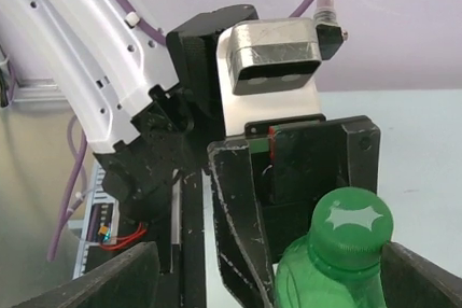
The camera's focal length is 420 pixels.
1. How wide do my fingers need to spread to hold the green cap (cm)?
2.8 centimetres, roughly.
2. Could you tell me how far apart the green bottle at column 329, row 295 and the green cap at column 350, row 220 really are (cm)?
They're about 3.8 centimetres apart.
